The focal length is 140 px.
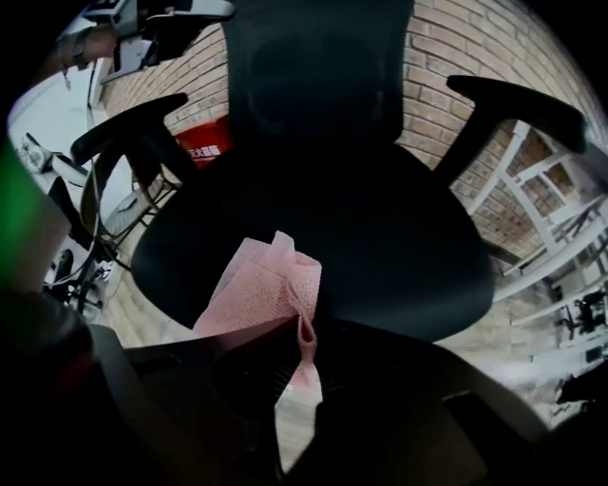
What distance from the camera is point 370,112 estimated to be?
285mm

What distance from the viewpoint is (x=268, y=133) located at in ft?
1.152

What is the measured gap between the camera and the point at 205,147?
48.9 centimetres

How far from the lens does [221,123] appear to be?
40.0 centimetres

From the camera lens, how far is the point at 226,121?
41.0cm

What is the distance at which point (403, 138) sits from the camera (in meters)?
0.425
